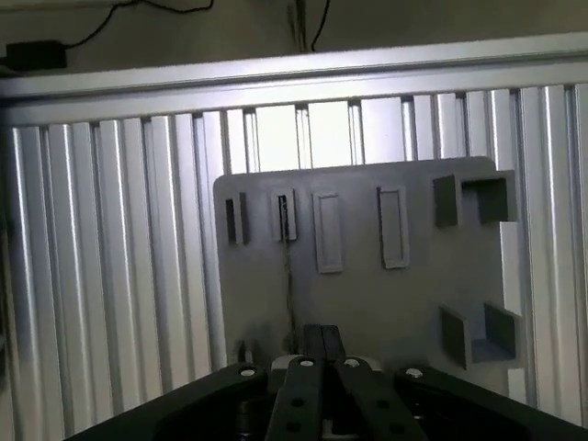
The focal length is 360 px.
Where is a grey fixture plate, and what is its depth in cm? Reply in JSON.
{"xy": [395, 243], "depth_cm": 25.7}
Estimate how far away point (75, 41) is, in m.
1.155
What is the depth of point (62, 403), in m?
0.280
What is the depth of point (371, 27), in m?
1.085
